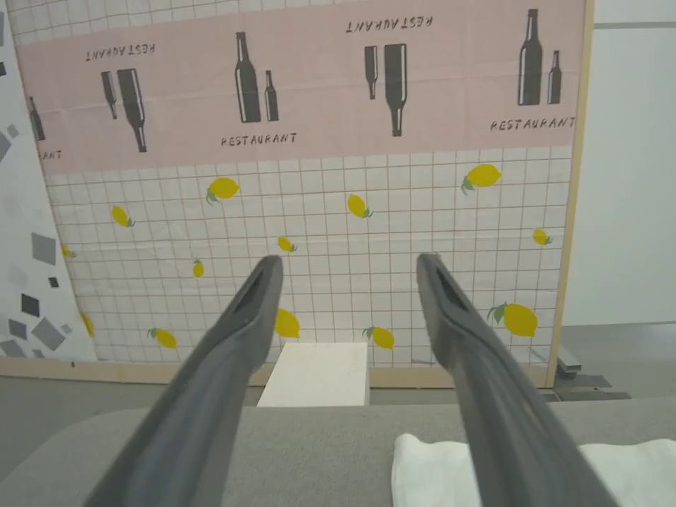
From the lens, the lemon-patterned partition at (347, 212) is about 0.82 m away.
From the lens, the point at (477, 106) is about 0.73 m away.
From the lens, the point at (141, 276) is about 0.93 m away.
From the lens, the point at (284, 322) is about 0.93 m away.
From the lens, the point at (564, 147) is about 0.74 m away.
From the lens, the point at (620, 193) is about 0.93 m away.
